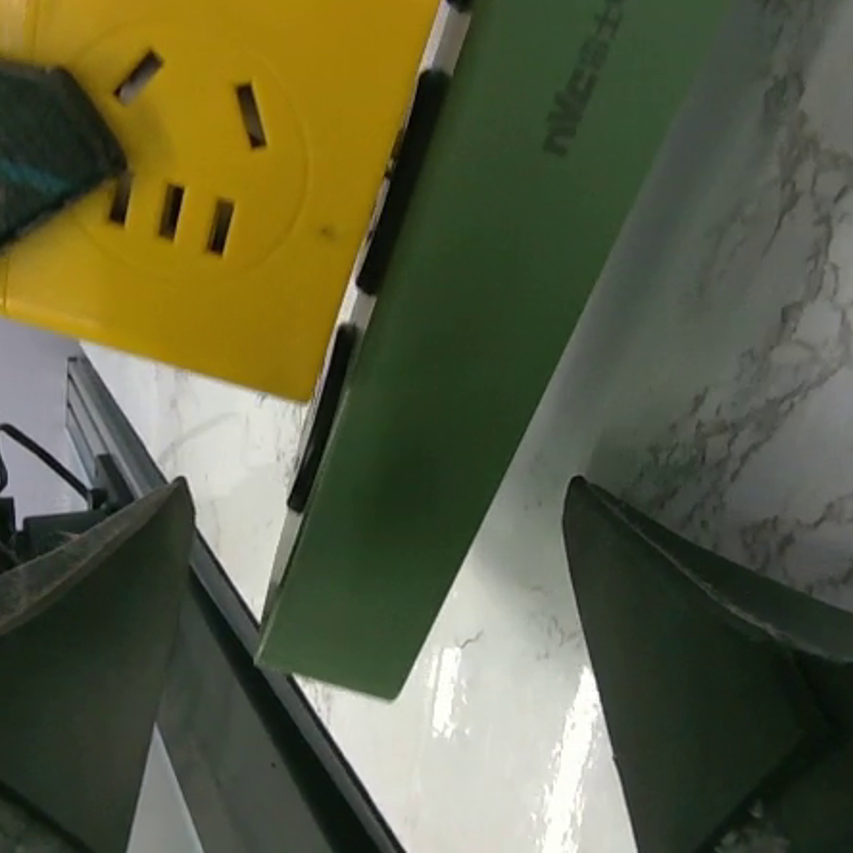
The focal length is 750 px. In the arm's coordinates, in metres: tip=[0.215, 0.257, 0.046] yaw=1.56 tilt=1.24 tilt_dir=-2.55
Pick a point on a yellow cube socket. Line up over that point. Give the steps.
Yellow cube socket: at (248, 60)
Going straight down, the gripper lands at: (523, 487)
Gap right in the image ≈ 0.048 m (measured in the arm's xy plane; from this camera angle, the point appears left of the landing spot)
Gap up in the image ≈ 0.058 m
Image right, in the arm's axes = (cos(yaw), sin(yaw)) = (cos(1.56), sin(1.56)) = (0.011, 1.000)
Image up, in the arm's axes = (-sin(yaw), cos(yaw)) = (-1.000, 0.011)
Move = gap right × image right + gap up × image up = 0.048 × (0.011, 1.000) + 0.058 × (-1.000, 0.011) = (-0.057, 0.049) m
New position = tip + move = (0.215, 0.257) + (-0.057, 0.049) = (0.158, 0.306) m
Length of the move = √((-0.057)² + 0.049²) = 0.075 m
Lined up before moving (within 0.02 m)? 0.075 ≥ 0.02, so no
